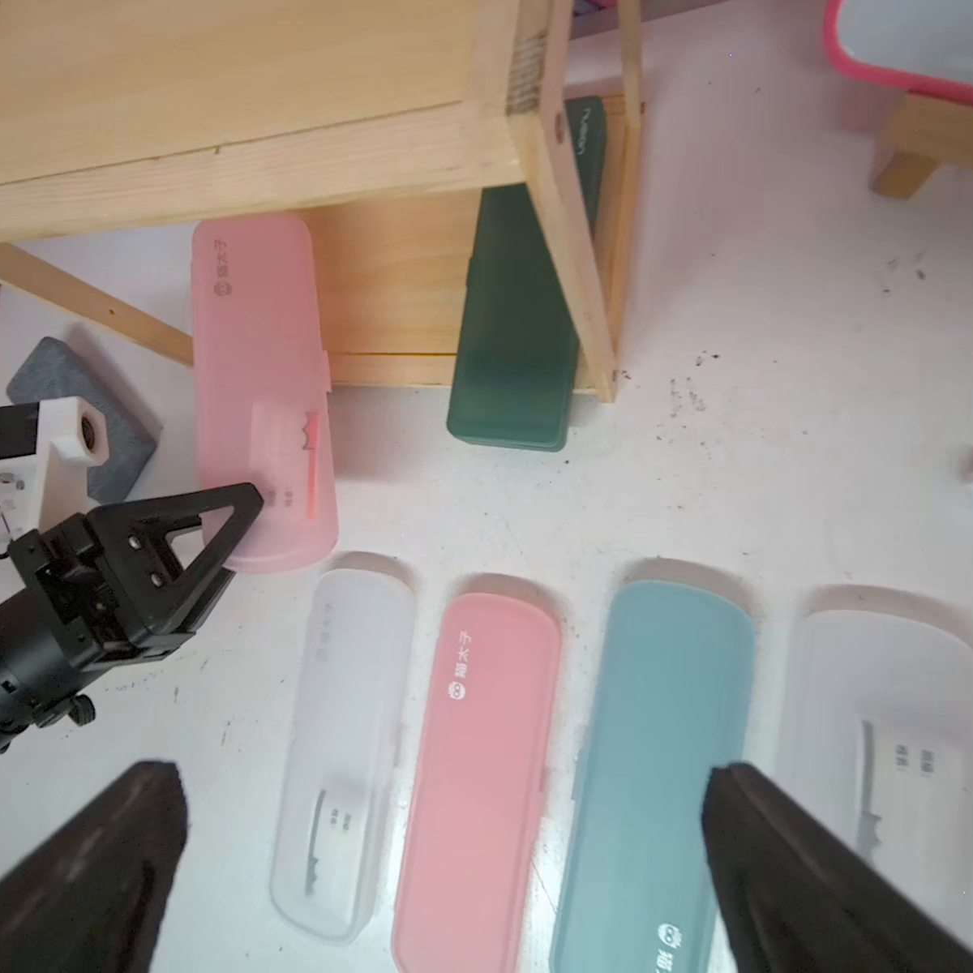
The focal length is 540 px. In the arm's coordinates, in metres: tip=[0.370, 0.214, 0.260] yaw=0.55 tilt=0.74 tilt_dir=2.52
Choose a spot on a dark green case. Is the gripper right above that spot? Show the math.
Dark green case: pixel (518, 346)
Spot straight below the gripper: (595, 662)
Gap right in the picture ≈ -0.029 m
Gap up in the picture ≈ 0.168 m
Picture right, in the arm's axes = (cos(yaw), sin(yaw)) = (cos(0.55), sin(0.55)) = (0.853, 0.523)
Picture up, in the arm's axes = (-sin(yaw), cos(yaw)) = (-0.523, 0.853)
Move = gap right × picture right + gap up × picture up = -0.029 × (0.853, 0.523) + 0.168 × (-0.523, 0.853) = (-0.113, 0.128) m
New position = tip + move = (0.370, 0.214) + (-0.113, 0.128) = (0.257, 0.342) m
Length of the move = √((-0.113)² + 0.128²) = 0.171 m
Lined up (within 0.02 m)? 0.171 ≥ 0.02, so no
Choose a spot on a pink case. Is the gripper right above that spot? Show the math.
Pink case: pixel (475, 812)
Spot straight below the gripper: (595, 662)
Gap right in the picture ≈ -0.071 m
Gap up in the picture ≈ -0.082 m
Picture right, in the arm's axes = (cos(yaw), sin(yaw)) = (cos(0.55), sin(0.55)) = (0.853, 0.523)
Picture up, in the arm's axes = (-sin(yaw), cos(yaw)) = (-0.523, 0.853)
Move = gap right × picture right + gap up × picture up = -0.071 × (0.853, 0.523) + (-0.082) × (-0.523, 0.853) = (-0.018, -0.107) m
New position = tip + move = (0.370, 0.214) + (-0.018, -0.107) = (0.352, 0.107) m
Length of the move = √((-0.018)² + (-0.107)²) = 0.109 m
Lined up (within 0.02 m)? 0.109 ≥ 0.02, so no
